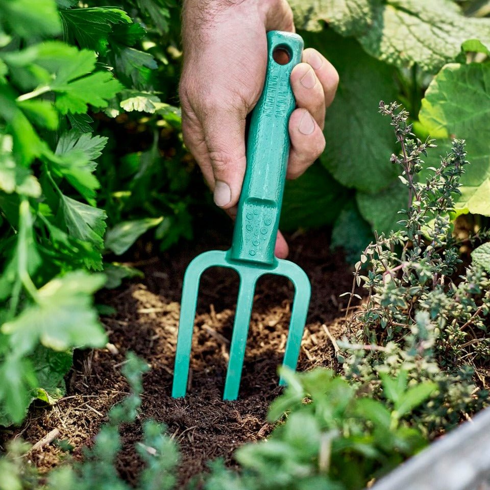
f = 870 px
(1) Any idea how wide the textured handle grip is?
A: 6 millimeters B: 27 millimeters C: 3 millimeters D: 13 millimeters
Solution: B
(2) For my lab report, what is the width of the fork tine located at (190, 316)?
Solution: 9 millimeters.
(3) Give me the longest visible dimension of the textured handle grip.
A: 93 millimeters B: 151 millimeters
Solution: B
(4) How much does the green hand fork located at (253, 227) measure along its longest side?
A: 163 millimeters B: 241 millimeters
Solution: B
